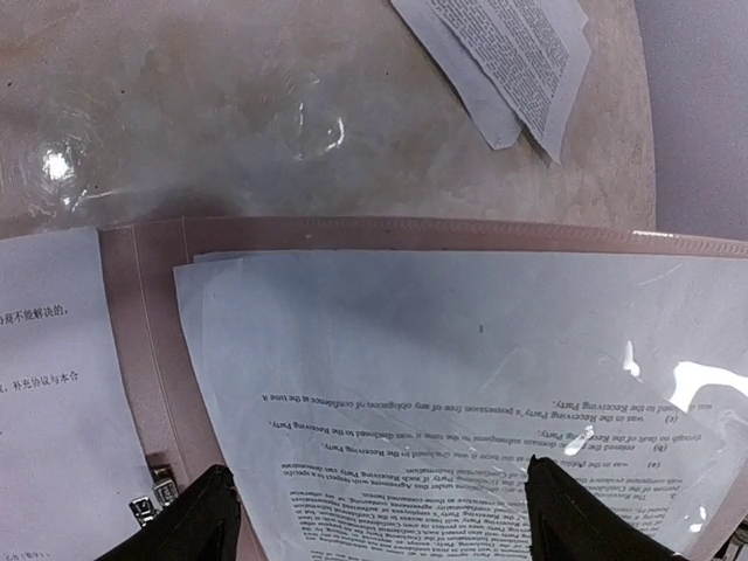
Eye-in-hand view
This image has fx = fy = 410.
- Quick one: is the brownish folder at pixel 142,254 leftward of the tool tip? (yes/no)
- yes
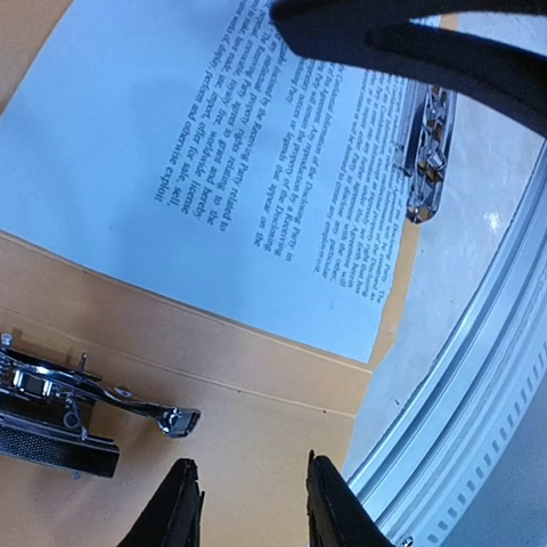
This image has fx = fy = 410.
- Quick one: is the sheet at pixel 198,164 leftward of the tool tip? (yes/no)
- yes
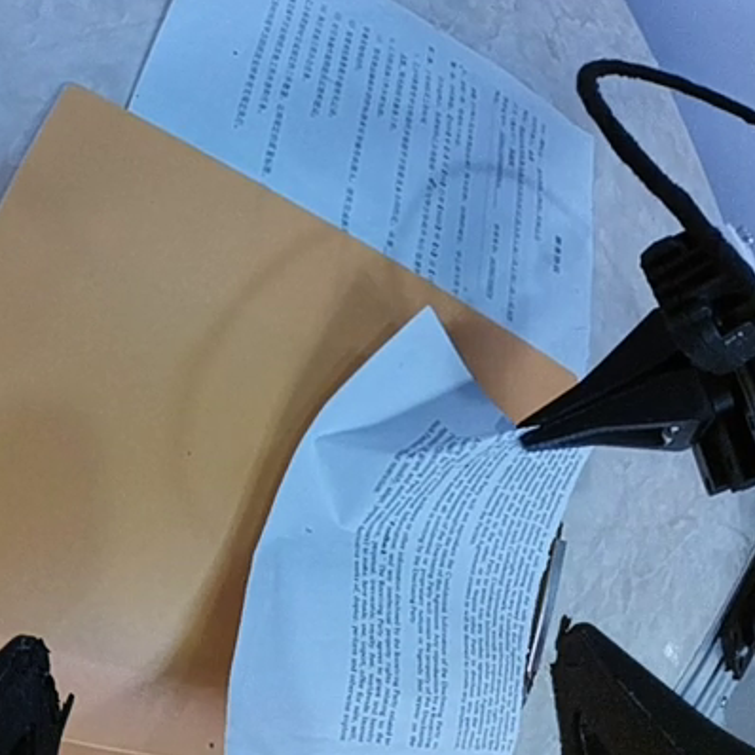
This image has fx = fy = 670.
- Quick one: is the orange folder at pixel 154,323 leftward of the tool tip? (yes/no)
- yes
